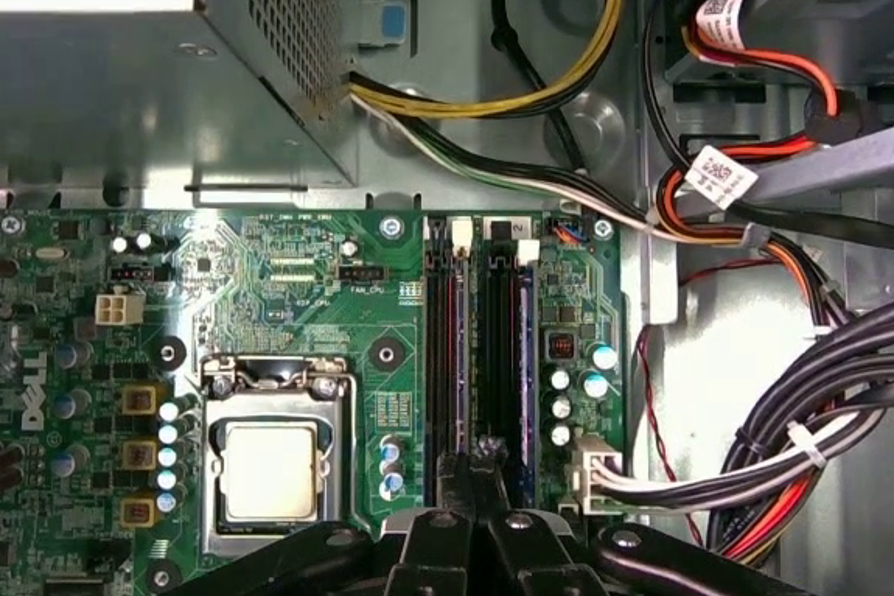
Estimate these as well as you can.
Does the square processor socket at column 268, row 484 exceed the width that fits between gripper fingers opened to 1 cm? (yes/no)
yes
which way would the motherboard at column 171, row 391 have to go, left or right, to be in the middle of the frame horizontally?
right
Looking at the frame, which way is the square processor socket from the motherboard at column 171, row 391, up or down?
down
